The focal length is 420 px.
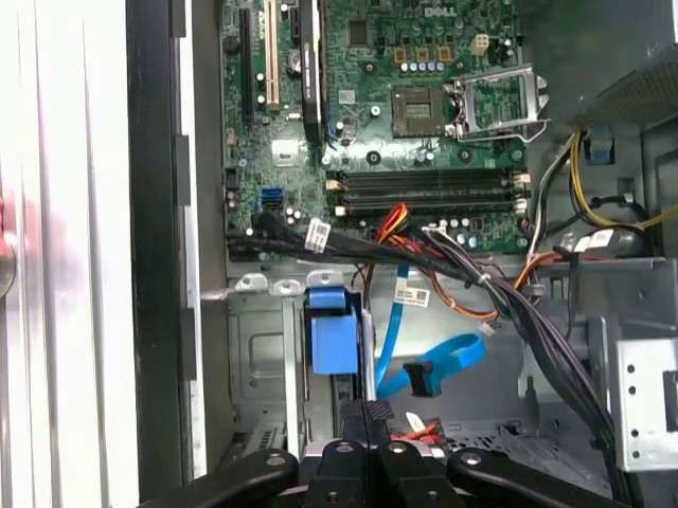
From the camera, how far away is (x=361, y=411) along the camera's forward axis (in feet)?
0.505

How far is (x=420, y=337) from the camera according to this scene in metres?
0.352

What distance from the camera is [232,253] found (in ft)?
1.077

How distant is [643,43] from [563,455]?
268 mm

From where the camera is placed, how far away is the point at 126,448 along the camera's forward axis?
34.7 cm

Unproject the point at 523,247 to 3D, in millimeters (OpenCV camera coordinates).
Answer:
(151, -9, 339)

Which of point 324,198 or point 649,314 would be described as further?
point 324,198

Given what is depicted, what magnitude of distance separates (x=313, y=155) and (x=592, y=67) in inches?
7.87

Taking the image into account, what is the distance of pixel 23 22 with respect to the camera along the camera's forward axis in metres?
0.353

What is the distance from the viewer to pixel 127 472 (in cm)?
34.6

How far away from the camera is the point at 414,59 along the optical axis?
13.49 inches

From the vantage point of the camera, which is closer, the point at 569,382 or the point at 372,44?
the point at 569,382

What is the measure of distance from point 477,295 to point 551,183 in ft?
0.355

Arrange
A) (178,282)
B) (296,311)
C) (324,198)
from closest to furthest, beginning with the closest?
(178,282) < (296,311) < (324,198)

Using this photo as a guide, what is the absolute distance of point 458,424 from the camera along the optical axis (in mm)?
350

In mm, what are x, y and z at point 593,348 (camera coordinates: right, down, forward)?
(204, 71, 330)

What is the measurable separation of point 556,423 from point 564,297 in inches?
4.10

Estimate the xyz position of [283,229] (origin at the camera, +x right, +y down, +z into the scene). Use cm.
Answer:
(-3.4, -1.9, 27.3)

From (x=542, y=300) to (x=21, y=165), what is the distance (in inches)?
17.08

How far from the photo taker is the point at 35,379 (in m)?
0.345

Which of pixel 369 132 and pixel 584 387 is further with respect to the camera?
pixel 369 132

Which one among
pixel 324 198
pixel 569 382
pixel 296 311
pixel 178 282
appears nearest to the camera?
pixel 178 282

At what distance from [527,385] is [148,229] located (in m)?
0.265
